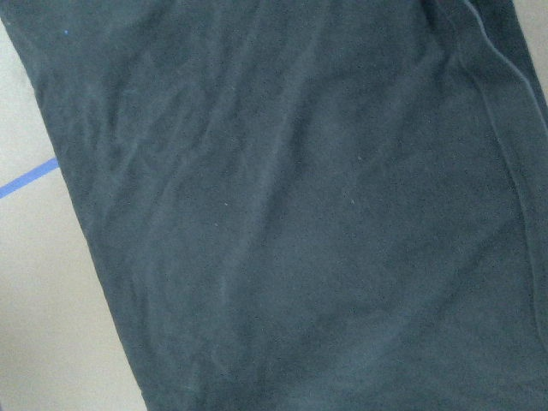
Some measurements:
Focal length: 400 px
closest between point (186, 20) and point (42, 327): Point (186, 20).
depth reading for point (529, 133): 0.214 meters.
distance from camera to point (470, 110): 0.223 meters.
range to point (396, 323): 0.247 meters.
